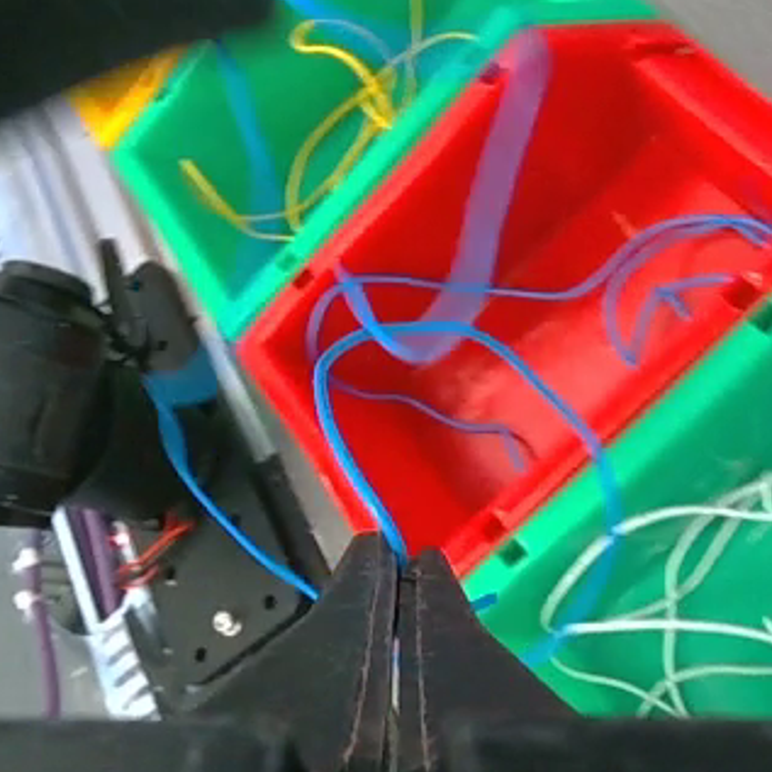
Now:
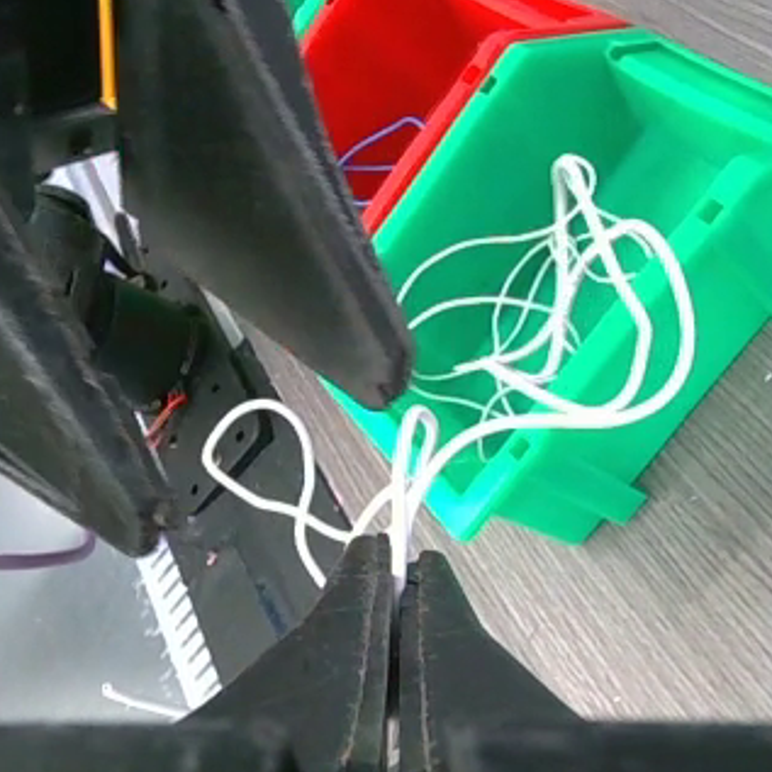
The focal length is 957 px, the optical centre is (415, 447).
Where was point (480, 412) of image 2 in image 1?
[642, 700]
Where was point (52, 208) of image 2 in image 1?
[47, 301]
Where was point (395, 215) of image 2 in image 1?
[599, 474]
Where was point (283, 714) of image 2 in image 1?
on the gripper
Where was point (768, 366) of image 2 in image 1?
out of view
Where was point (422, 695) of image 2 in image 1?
on the gripper
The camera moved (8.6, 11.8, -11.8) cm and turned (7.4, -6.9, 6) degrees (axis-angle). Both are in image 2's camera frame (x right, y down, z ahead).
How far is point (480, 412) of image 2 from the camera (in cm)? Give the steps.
In image 1: (642, 700)
Lens distortion: small
Corrected for the turn = (642, 700) rotated by (-7.4, 6.9, -6) degrees = (816, 817)
Parallax in y = 817 - 412 = 405 px
Pixels from centre = 817 - 447 = 370 px
Depth = (focal length * move down - pixels from centre * move ahead) / parallax = (957 * 11.8 - 370 * (-11.8)) / 405 = (11292.6 - (-4366)) / 405 = 15658.6 / 405 = 38.7 cm
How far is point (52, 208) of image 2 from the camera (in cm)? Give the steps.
In image 1: (47, 301)
Lens distortion: small
Corrected for the turn = (47, 301) rotated by (-7.4, 6.9, -6) degrees = (170, 460)
Parallax in y = 460 - 208 = 252 px
Pixels from centre = 460 - 447 = 13 px
Depth = (focal length * move down - pixels from centre * move ahead) / parallax = (957 * 11.8 - 13 * (-11.8)) / 252 = (11292.6 - (-153.4)) / 252 = 11446 / 252 = 45.4 cm
